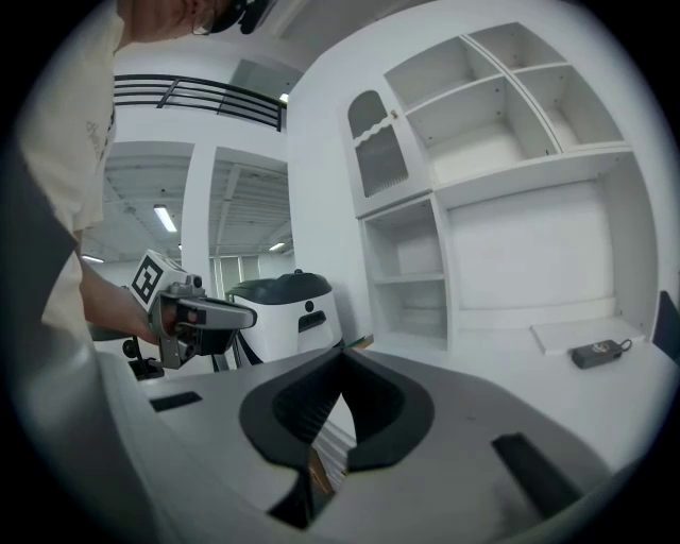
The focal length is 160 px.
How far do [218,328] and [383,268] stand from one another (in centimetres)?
60.8

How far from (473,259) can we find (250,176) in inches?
107.46

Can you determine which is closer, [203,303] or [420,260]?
[203,303]

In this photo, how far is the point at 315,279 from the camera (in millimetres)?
833

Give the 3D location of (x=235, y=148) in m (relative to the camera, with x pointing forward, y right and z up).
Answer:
(1.193, -1.045, 1.186)

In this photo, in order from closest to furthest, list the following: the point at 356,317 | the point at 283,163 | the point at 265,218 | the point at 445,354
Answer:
the point at 445,354, the point at 356,317, the point at 283,163, the point at 265,218

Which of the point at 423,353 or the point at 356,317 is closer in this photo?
the point at 423,353

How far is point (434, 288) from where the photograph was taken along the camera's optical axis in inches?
25.84

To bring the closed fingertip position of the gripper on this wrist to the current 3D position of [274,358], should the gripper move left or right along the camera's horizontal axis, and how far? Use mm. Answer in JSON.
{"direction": "left", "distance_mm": 279}

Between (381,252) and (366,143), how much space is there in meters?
0.459

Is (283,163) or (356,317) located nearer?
(356,317)

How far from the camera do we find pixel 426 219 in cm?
65.6

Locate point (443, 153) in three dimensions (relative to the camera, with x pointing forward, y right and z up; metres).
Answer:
(0.551, 0.459, 0.510)

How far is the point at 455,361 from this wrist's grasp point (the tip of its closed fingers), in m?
0.480

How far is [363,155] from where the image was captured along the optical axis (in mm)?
564

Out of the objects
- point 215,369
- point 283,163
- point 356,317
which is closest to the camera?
point 215,369

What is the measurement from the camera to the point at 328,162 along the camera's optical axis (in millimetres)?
1100

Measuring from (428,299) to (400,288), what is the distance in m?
0.146

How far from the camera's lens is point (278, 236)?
4954 mm

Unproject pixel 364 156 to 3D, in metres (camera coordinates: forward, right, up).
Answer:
(0.561, 0.096, 0.444)

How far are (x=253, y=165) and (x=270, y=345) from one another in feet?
6.151

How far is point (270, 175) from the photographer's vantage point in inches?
83.23

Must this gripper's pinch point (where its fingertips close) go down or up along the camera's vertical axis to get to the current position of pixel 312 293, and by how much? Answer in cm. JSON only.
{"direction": "down", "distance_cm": 7.8}

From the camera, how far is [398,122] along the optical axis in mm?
435

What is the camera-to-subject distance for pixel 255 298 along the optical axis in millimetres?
650

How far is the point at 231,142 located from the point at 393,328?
2.076m

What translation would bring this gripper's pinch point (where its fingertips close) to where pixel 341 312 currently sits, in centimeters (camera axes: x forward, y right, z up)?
(101.0, 1.3, -27.0)
